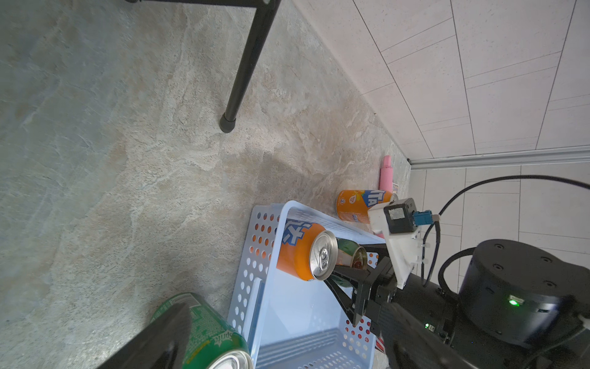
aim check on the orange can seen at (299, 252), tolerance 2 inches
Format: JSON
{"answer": false}
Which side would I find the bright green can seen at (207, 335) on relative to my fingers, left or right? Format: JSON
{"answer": "left"}
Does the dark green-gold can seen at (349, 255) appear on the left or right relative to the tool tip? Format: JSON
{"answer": "right"}
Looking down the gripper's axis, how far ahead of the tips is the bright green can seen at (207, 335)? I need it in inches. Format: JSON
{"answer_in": 1.5}
